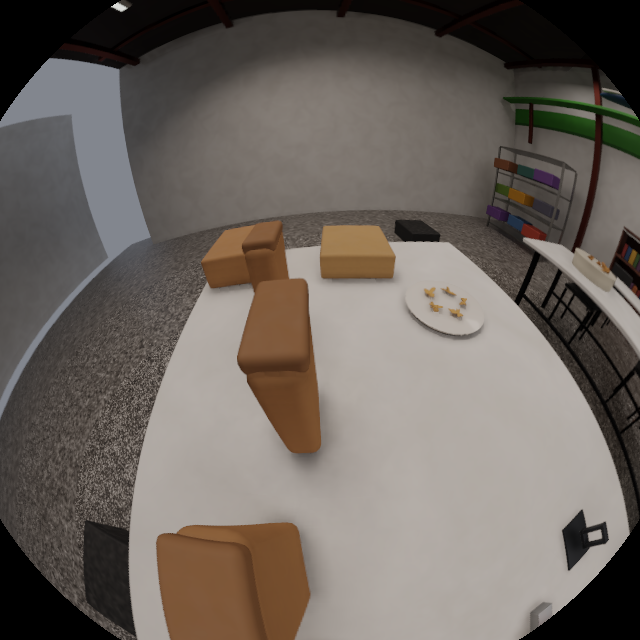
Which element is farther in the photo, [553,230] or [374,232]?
[553,230]

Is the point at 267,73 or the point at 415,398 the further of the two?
the point at 267,73

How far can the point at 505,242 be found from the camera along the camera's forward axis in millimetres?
3106

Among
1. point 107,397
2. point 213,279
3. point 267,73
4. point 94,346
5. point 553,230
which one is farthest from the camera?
point 553,230

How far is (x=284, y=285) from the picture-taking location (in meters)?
0.280

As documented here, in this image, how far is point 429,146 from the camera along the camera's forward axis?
3262 millimetres

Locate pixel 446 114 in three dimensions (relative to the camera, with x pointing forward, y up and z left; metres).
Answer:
(2.723, 4.161, -2.561)

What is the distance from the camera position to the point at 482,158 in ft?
10.787

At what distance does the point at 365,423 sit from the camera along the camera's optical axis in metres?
0.416

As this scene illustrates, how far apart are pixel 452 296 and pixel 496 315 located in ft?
0.599

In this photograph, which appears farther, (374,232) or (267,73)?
(267,73)

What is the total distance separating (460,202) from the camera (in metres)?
4.074

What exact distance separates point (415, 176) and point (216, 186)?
3.978 metres

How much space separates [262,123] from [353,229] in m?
3.823

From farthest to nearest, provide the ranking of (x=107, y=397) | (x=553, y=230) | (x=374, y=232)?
(x=553, y=230)
(x=107, y=397)
(x=374, y=232)

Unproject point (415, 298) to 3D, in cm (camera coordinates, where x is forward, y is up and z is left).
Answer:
(67.8, 6.8, -30.4)

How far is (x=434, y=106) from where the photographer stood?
2.639m

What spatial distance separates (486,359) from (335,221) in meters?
3.632

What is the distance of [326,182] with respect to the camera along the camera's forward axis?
378.1 cm

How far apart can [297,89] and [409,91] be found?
210.5 cm

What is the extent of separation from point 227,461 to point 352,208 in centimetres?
464.9

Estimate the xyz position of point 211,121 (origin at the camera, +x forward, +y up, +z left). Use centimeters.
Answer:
(265.8, 360.0, 196.8)

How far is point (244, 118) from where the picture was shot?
275.1cm
